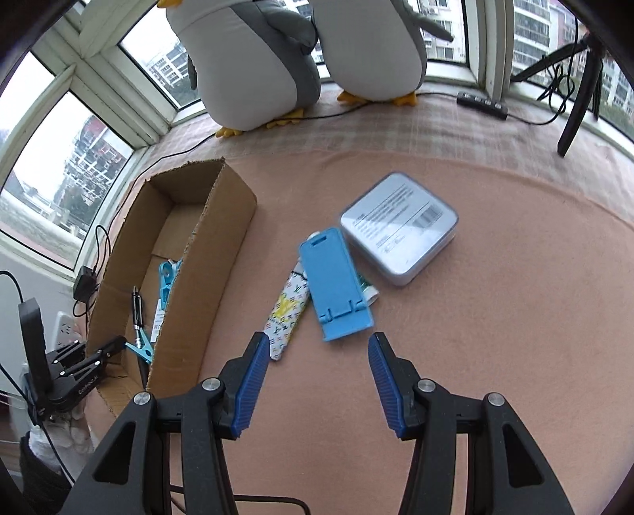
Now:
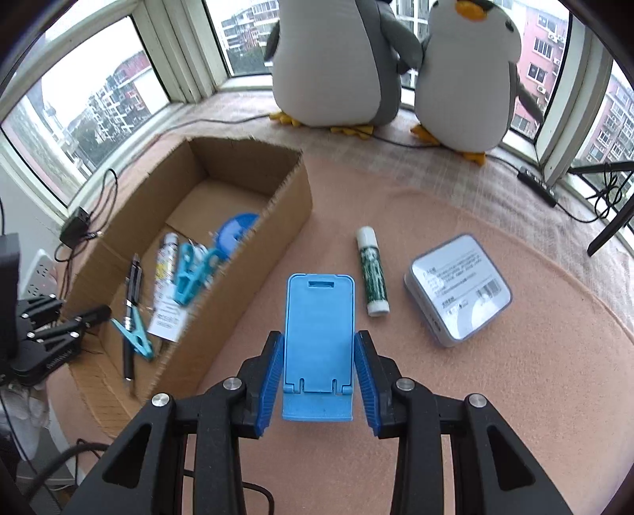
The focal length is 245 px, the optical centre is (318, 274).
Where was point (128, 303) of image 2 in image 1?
[136, 327]
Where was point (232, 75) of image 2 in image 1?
[179, 108]
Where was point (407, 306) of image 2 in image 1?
[353, 258]
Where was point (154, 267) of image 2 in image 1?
[152, 293]
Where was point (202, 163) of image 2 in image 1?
[166, 195]
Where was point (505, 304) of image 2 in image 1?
[450, 226]
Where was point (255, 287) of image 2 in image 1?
[220, 280]
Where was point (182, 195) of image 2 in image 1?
[158, 226]
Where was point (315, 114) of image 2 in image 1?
[247, 119]
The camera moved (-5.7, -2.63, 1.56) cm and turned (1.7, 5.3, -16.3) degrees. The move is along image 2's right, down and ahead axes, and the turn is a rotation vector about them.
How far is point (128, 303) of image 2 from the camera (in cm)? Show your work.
Match in image 1: (136, 327)
Lens distortion: too large to triangulate
Estimated depth ≈ 18.8 cm
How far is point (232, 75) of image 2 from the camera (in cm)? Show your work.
Match in image 1: (179, 108)
Lens distortion: too large to triangulate
Estimated depth ≈ 41.2 cm
